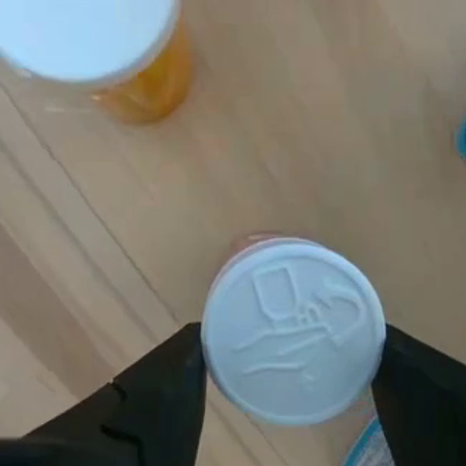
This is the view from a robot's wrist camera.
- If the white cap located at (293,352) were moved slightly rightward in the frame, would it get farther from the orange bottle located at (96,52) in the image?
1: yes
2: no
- 1
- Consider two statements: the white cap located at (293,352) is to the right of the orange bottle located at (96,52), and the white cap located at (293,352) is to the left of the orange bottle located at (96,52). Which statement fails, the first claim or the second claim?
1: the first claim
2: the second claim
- 2
